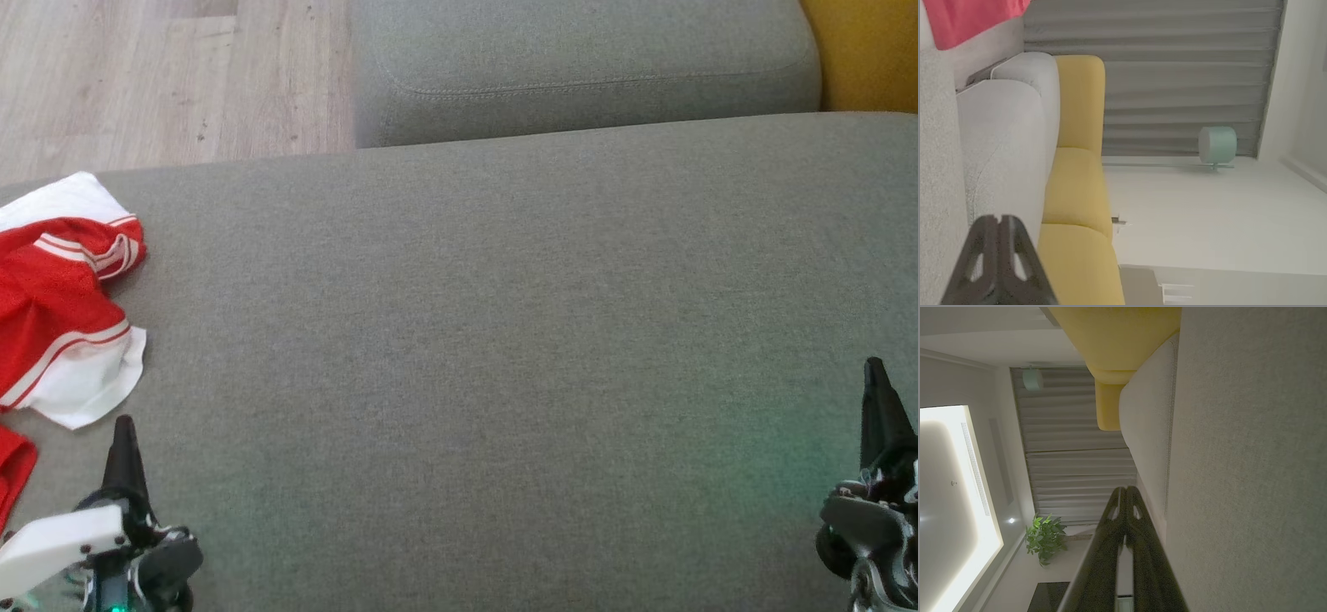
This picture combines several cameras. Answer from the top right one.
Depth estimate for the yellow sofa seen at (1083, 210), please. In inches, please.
75.9 inches
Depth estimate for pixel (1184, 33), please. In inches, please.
149.1 inches
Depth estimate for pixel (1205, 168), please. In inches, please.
151.5 inches
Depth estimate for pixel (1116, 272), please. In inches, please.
61.6 inches
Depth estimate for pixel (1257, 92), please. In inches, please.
158.7 inches
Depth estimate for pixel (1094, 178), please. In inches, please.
95.1 inches
